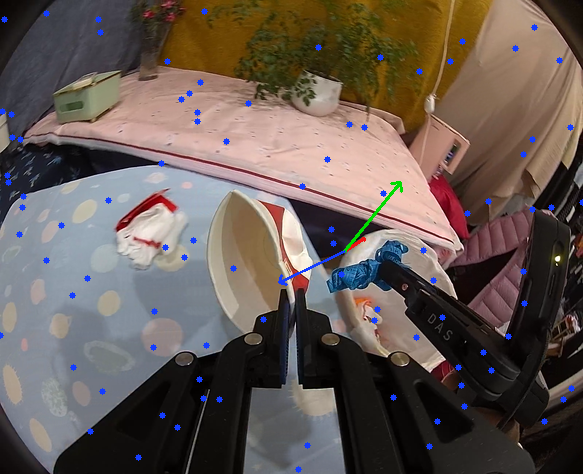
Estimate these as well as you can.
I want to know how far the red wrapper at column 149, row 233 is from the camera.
Roughly 0.248m.
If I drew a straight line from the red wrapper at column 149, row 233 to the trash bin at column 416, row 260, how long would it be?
Roughly 0.461m.
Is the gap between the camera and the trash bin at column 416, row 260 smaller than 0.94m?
Yes.
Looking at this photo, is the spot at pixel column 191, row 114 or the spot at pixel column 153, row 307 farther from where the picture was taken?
The spot at pixel column 191, row 114.
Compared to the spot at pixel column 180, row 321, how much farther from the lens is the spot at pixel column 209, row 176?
Roughly 0.163m.
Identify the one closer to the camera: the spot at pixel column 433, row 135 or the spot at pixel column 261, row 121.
The spot at pixel column 261, row 121.
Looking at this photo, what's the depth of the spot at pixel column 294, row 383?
Roughly 0.206m.
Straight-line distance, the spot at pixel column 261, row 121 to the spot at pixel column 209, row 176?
Roughly 0.240m.
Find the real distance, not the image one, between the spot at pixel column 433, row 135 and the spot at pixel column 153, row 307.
Roughly 0.890m.
